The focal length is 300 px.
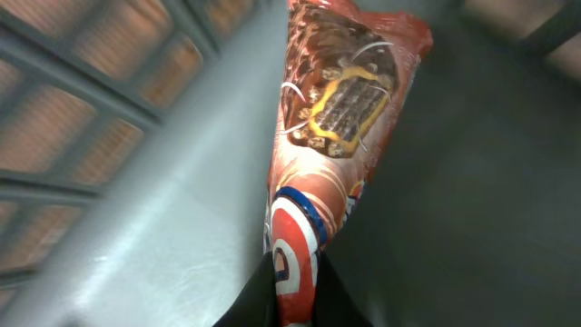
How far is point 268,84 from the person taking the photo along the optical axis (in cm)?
12.9

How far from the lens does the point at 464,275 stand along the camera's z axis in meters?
0.112

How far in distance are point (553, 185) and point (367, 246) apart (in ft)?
0.250

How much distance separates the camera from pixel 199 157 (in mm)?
126

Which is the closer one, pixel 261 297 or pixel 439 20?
pixel 261 297

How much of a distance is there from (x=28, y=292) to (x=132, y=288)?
39mm

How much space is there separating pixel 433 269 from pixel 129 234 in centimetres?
12.3

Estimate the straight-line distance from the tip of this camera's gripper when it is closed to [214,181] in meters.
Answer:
0.050

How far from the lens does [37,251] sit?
0.111 meters

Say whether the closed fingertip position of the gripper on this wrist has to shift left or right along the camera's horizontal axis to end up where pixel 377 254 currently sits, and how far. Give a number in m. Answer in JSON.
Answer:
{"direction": "right", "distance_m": 0.034}

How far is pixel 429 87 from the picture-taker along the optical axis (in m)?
0.124

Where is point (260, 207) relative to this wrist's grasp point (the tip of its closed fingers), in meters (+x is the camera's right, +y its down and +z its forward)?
(-0.012, -0.016, 0.026)

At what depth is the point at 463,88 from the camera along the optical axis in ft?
0.401

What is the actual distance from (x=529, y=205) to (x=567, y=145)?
2.8cm

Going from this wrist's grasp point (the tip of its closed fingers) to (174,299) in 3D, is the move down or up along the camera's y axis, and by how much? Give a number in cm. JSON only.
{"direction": "down", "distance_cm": 2.0}

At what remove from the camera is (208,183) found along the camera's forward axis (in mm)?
124

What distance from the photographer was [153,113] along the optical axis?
0.383ft

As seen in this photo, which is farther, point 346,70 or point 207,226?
point 207,226

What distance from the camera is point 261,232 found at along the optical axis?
0.394 ft

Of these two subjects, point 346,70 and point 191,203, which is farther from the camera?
point 191,203

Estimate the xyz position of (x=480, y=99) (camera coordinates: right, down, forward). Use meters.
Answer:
(0.078, -0.027, 0.121)

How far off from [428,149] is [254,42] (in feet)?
0.284

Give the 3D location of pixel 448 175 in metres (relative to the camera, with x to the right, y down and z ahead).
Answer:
(0.063, 0.005, 0.118)

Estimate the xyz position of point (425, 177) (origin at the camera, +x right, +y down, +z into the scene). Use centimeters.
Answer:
(5.4, 0.5, 11.9)

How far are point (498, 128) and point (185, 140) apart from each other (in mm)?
130
